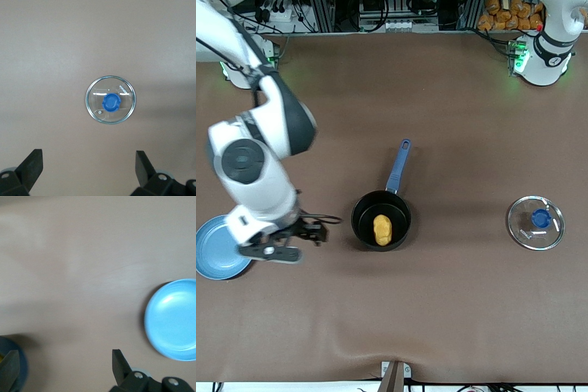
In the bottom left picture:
**Question:** how much do we shift the wrist sideways to center the fingers on the plate seen at (177,319)
Answer in m.
**Answer:** 0.270 right

**Question:** Along the gripper's pointing direction, how far is the fingertip plane from the plate seen at (177,319), in m?
**Answer:** 0.227

